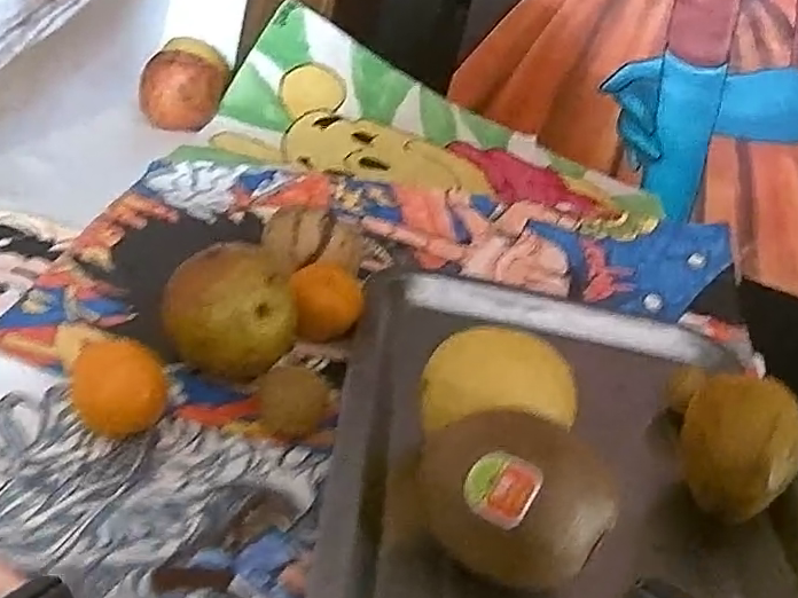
Q: Rotating the picture 90 degrees counterclockwise, which would sit farther right, the reddish apple or the green pear-like fruit located at x=229, y=312?
A: the green pear-like fruit
Q: Is the claim 'the reddish apple is nearer the camera than the green pear-like fruit located at x=229, y=312' false?
A: yes
Q: Would a student be correct in claiming the camera is closer to the reddish apple than to the small brown fruit located at x=294, y=398?
A: no
Q: Which side should I shove the reddish apple from, left or right, so it slides out of the frame across the closer side edge?
A: right
